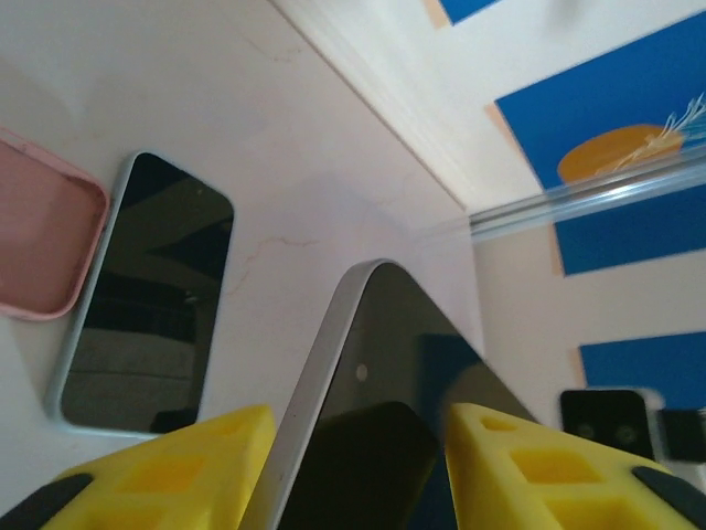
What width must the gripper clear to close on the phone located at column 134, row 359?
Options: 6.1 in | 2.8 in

2.8 in

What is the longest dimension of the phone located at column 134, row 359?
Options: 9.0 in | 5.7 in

5.7 in

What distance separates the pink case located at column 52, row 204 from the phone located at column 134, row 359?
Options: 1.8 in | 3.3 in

3.3 in

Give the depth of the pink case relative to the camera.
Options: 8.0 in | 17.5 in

8.0 in

